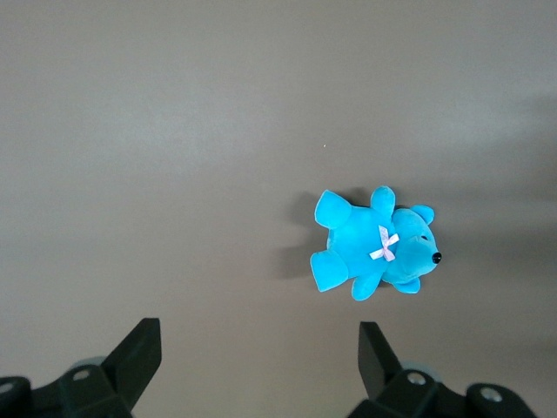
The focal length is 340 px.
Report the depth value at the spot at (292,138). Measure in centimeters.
From the viewpoint of this photo, the spot at (292,138) is 52.7cm away.
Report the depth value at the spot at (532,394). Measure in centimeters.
From the viewpoint of this photo, the spot at (532,394) is 61.3cm away.
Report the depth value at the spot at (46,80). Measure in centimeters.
From the viewpoint of this photo, the spot at (46,80) is 52.5cm away.
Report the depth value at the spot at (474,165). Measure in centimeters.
From the viewpoint of this photo, the spot at (474,165) is 52.1cm away.
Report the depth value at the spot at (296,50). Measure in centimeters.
From the viewpoint of this photo, the spot at (296,50) is 50.4cm away.
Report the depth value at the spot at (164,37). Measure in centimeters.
From the viewpoint of this photo, the spot at (164,37) is 50.7cm away.
